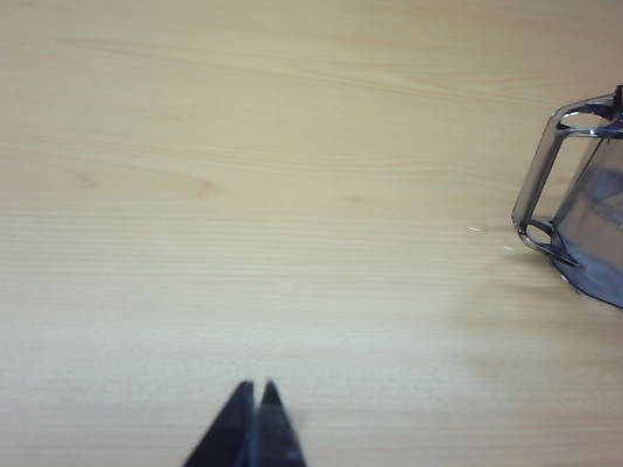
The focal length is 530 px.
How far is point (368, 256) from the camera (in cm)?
30.0
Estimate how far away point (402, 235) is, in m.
0.318
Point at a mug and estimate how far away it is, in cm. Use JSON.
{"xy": [606, 239], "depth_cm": 27.4}
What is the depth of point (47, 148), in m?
0.340
